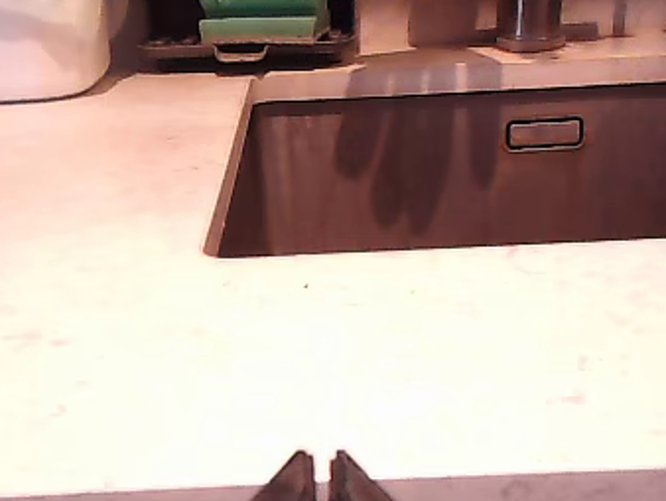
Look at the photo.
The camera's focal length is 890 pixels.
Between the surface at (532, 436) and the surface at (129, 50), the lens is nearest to the surface at (532, 436).
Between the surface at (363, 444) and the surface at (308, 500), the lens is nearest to the surface at (308, 500).
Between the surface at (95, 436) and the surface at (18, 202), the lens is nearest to the surface at (95, 436).
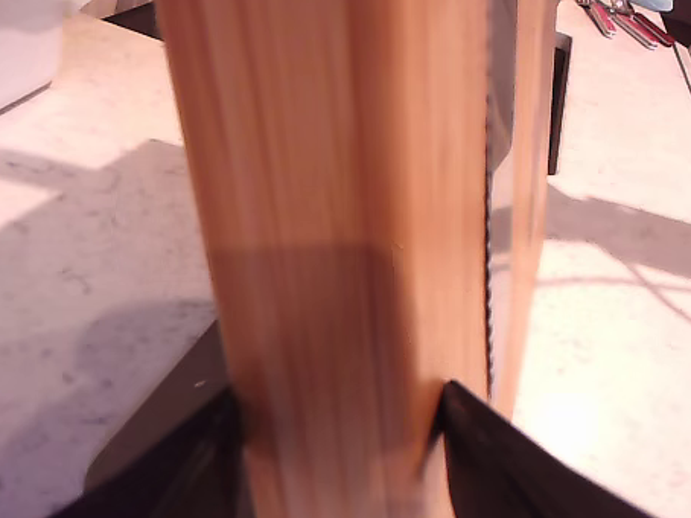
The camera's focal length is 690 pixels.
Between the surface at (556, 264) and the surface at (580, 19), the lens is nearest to the surface at (556, 264).
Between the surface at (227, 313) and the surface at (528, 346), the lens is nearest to the surface at (227, 313).
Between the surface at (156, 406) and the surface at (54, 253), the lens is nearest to the surface at (156, 406).
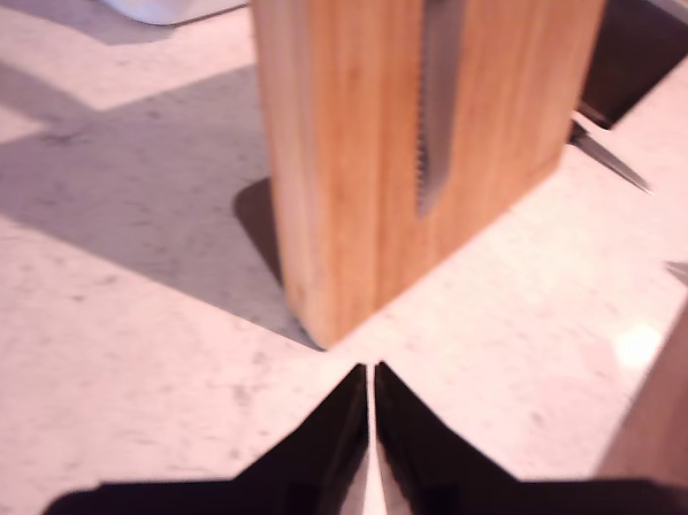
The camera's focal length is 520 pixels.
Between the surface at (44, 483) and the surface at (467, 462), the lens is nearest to the surface at (467, 462).
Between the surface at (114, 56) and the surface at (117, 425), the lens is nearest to the surface at (117, 425).
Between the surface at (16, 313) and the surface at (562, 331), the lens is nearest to the surface at (16, 313).
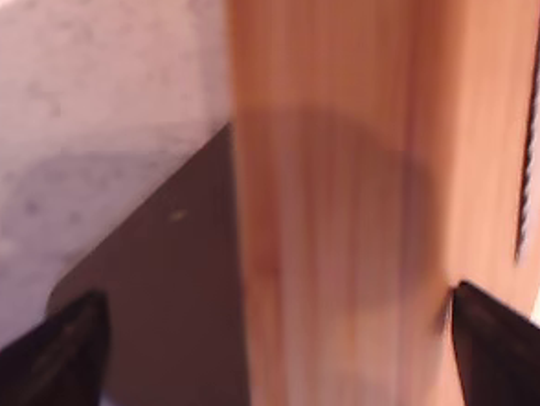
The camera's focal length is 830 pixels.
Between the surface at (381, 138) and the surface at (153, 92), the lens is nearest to the surface at (381, 138).
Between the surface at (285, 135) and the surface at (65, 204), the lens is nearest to the surface at (285, 135).
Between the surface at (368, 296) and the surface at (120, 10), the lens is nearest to the surface at (368, 296).
